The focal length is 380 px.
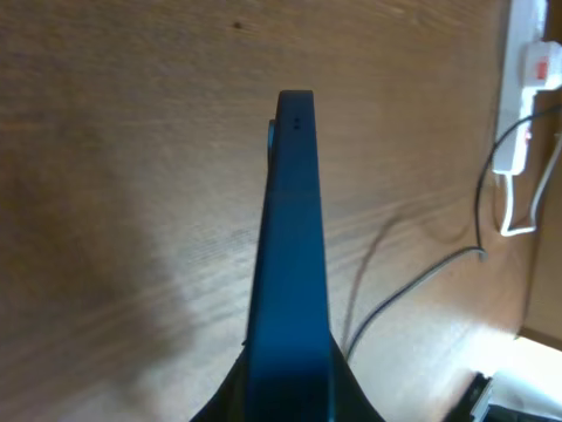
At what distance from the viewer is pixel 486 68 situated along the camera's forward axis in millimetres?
397

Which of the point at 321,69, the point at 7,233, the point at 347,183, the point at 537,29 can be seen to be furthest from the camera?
the point at 537,29

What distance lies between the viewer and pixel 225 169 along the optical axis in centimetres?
18.0

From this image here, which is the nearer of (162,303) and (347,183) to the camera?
(162,303)

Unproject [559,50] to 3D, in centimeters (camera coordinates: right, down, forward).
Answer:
(29.9, -17.2, 38.9)

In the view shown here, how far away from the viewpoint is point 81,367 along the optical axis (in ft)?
0.485

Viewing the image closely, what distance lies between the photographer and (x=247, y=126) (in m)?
0.185

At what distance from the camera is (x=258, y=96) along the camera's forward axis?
0.186 meters

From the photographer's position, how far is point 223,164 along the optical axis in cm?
17.9

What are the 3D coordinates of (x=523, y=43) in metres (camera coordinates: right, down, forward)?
(0.276, -0.190, 0.414)

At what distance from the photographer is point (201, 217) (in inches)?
6.89

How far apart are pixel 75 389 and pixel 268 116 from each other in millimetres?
144

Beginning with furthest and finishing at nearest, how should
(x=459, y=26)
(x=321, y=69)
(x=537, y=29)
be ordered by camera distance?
(x=537, y=29) > (x=459, y=26) > (x=321, y=69)

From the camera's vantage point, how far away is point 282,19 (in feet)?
0.620

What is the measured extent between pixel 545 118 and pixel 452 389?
1.570 feet

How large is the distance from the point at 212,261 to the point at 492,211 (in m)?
0.448

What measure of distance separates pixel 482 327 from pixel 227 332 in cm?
51.4

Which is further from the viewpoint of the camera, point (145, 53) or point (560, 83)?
point (560, 83)

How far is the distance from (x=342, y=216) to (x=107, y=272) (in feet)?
0.492

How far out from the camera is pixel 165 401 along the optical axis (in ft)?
0.582

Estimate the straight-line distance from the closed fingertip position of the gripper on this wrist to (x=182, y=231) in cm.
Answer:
9.1

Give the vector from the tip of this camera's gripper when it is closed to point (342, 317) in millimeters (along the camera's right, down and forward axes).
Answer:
(40, 43, 178)

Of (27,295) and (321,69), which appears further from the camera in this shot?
(321,69)

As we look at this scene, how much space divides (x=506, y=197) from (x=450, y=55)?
0.253 m

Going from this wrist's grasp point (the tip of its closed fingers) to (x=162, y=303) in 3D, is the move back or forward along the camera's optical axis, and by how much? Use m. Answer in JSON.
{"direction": "forward", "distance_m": 0.072}

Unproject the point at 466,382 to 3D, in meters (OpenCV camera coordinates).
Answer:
(0.278, 0.257, 0.552)

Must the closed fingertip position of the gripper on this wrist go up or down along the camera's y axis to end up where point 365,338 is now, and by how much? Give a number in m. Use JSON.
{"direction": "down", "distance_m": 0.069}
